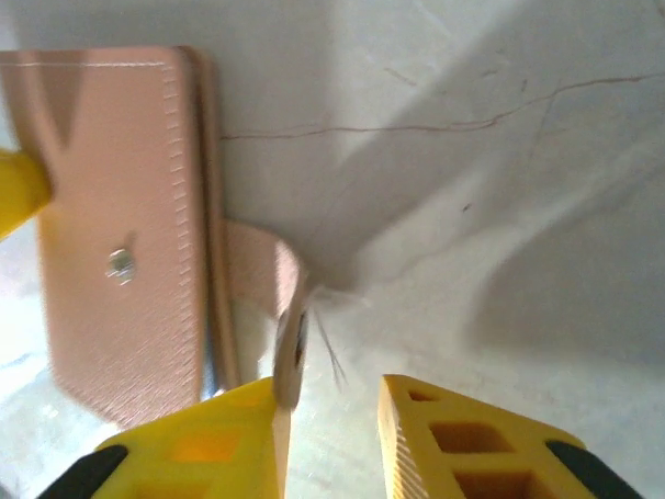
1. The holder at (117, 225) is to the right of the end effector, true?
no
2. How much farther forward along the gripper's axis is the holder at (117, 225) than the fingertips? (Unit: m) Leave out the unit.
0.03
